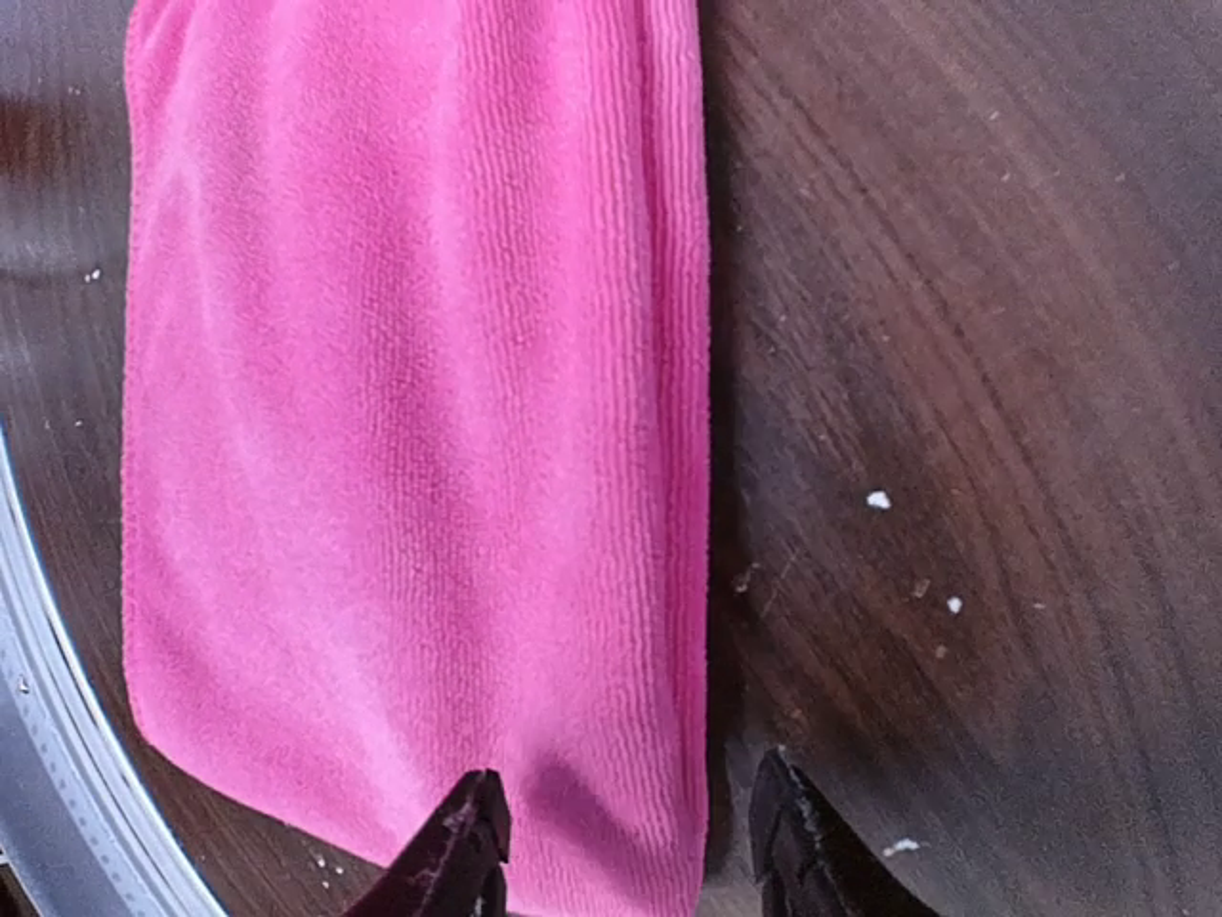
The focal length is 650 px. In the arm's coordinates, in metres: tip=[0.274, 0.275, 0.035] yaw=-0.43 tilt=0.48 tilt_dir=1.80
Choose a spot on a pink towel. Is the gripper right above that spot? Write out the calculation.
Pink towel: at (417, 430)
Spot straight below the gripper: (630, 801)
Offset right in the image ≈ -0.040 m
Offset up in the image ≈ 0.059 m
Image right, in the arm's axes = (cos(yaw), sin(yaw)) = (cos(-0.43), sin(-0.43)) = (0.909, -0.417)
Image up, in the arm's axes = (-sin(yaw), cos(yaw)) = (0.417, 0.909)
Move = offset right * image right + offset up * image up = -0.040 * (0.909, -0.417) + 0.059 * (0.417, 0.909) = (-0.012, 0.070) m
New position = tip + move = (0.274, 0.275) + (-0.012, 0.070) = (0.262, 0.345) m
Distance to move = sqrt((-0.012)^2 + 0.070^2) = 0.071 m
Lined up (within 0.02 m)? 0.071 >= 0.02, so no
